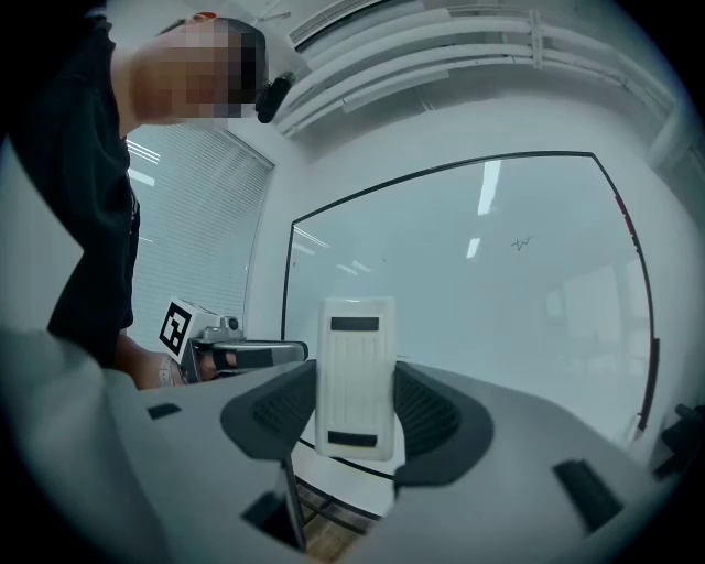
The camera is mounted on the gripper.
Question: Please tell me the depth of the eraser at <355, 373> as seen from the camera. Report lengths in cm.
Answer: 9.0

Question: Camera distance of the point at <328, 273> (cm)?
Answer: 49.2

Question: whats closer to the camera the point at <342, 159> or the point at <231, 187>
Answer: point at <231, 187>

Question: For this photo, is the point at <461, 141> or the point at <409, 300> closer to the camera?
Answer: point at <409, 300>

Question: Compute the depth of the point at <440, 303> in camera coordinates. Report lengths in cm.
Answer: 34.2

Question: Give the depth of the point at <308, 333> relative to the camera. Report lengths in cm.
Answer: 48.4

